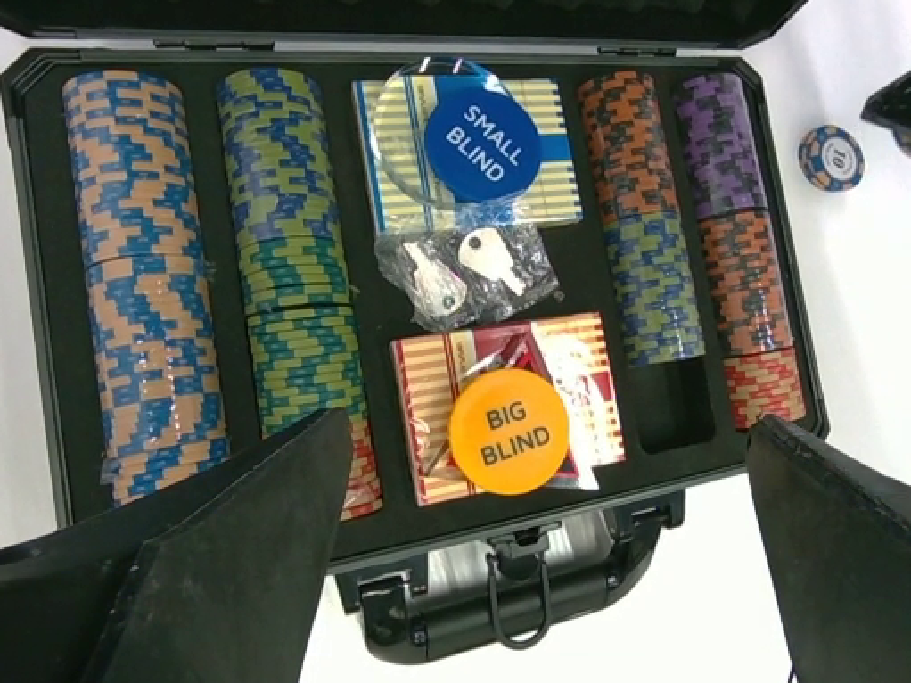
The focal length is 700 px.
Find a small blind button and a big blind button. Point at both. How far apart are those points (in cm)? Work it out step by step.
Small blind button: pixel (482, 132), depth ~ 28.1 cm
Big blind button: pixel (508, 428), depth ~ 26.9 cm
Offset in the image plane ~ 11.8 cm
Depth offset = 28.1 - 26.9 = 1.2 cm
Total distance = sqrt(offset in the image plane**2 + depth offset**2) = sqrt(11.8**2 + 1.2**2) = 11.9 cm
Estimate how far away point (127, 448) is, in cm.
23.3
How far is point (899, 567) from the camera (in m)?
0.08
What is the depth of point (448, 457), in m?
0.27
